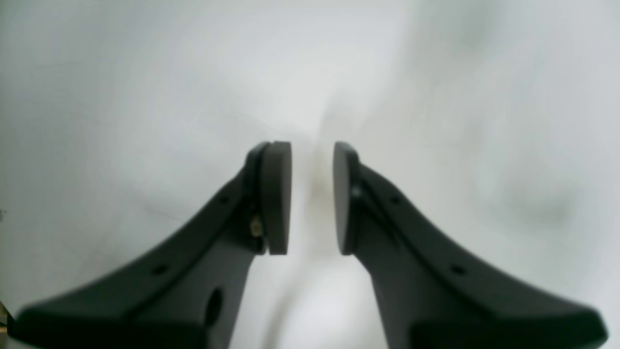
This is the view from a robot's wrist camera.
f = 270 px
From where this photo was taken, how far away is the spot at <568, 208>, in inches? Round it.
The distance from the camera to the spot at <568, 208> is 6in.

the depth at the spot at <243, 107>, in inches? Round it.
Looking through the camera, the spot at <243, 107> is about 8in away.

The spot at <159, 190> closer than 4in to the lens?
Nope

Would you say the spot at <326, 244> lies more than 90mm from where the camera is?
Yep

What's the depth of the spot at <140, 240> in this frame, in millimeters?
From the lens, the spot at <140, 240> is about 209mm away.

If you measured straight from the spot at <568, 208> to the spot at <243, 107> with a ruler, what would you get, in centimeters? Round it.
Going straight from the spot at <568, 208> to the spot at <243, 107> covers 21cm.

